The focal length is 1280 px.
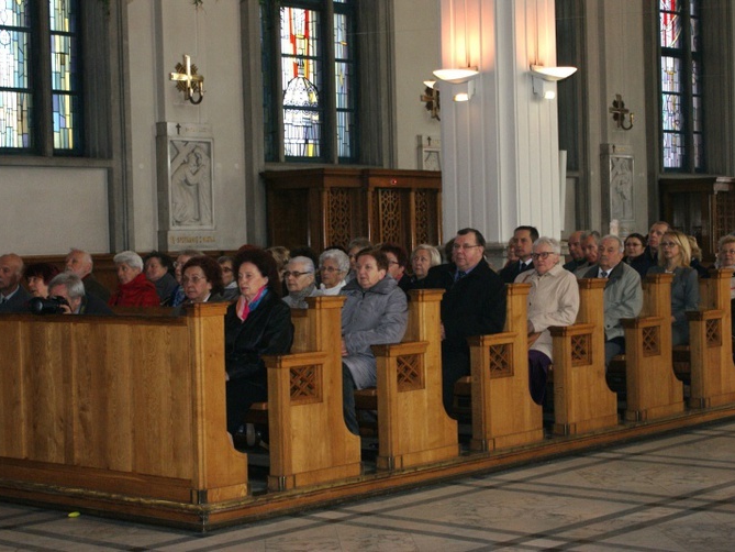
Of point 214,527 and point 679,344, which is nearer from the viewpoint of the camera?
point 214,527

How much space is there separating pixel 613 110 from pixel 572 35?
3.94 feet

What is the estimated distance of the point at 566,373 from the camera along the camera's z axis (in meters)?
7.44

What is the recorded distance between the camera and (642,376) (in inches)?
314

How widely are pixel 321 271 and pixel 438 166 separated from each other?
843 centimetres

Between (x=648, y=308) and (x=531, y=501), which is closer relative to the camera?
(x=531, y=501)

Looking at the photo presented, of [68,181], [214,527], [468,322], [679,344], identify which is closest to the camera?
[214,527]

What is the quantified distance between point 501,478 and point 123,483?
2.02 m

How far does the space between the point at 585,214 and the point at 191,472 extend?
501 inches

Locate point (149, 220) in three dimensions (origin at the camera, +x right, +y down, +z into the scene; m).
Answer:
(-2.30, -0.59, 13.55)

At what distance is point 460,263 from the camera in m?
7.43

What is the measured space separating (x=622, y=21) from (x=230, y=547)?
46.5 ft

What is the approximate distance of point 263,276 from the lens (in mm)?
6474

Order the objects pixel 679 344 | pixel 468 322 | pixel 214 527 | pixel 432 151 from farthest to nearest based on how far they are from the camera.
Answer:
pixel 432 151 → pixel 679 344 → pixel 468 322 → pixel 214 527

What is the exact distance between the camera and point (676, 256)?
29.4ft

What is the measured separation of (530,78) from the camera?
409 inches

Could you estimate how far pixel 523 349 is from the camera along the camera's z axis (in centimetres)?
722

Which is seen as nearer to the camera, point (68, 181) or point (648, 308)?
point (648, 308)

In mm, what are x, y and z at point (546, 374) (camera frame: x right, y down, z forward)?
(1054, 579, 7568)

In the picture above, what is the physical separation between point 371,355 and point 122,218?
6.91 metres

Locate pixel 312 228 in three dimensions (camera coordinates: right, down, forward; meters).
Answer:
(-0.60, -0.52, 13.99)

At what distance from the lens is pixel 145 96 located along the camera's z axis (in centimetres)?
1347

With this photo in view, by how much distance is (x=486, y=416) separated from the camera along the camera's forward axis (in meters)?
6.97
